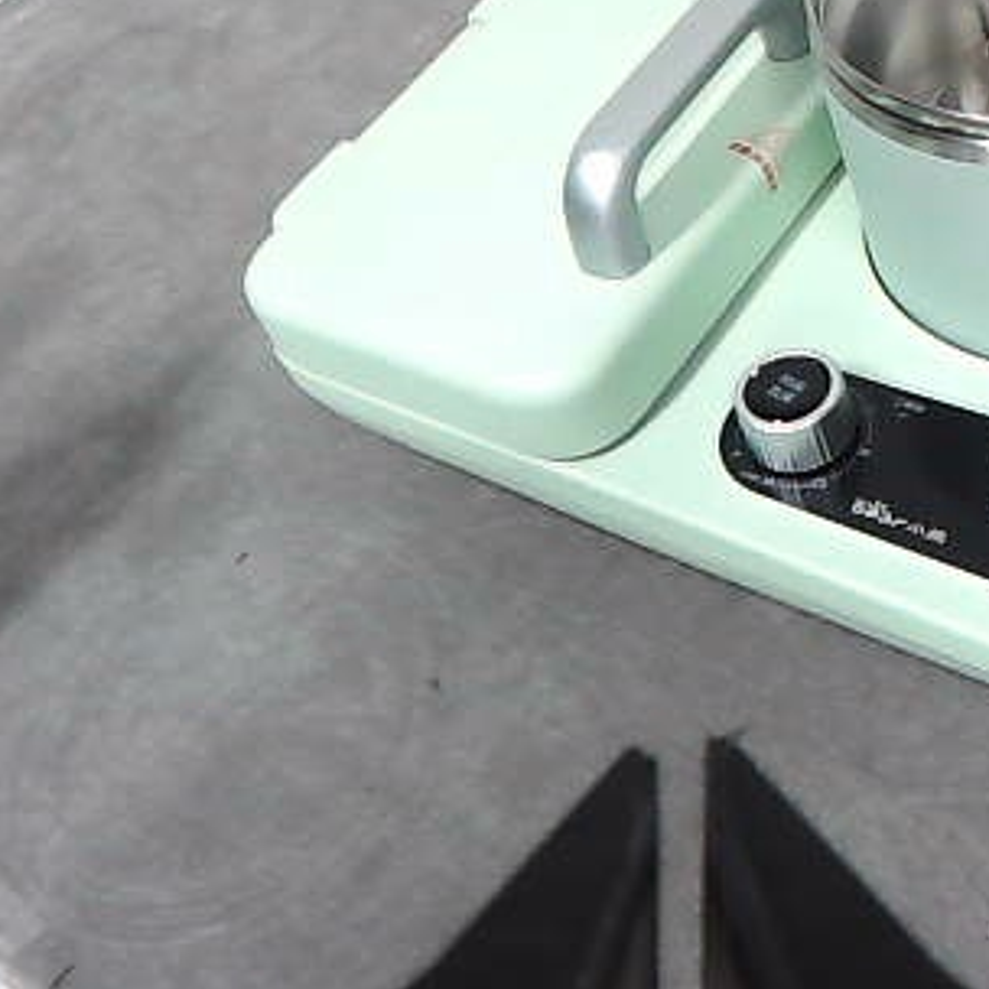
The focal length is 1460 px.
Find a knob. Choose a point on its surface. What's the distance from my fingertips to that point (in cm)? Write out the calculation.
Where the fingertips would meet: at (685, 796), depth ≈ 12.3 cm
Knob: at (795, 408), depth ≈ 42.0 cm
Ahead = object depth − fingertip depth = 42.0 − 12.3 = 29.7 cm
Right of the fingertips ≈ 3.4 cm
Down from the fingertips ≈ -4.0 cm
Total distance = √(ahead² + right² + down²) = √(29.7² + 3.4² + (-4.0)²) = 30.2 cm
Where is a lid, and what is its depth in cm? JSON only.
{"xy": [421, 284], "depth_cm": 48.2}
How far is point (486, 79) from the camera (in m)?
0.545
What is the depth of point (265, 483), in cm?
56.9
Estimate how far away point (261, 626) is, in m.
0.525
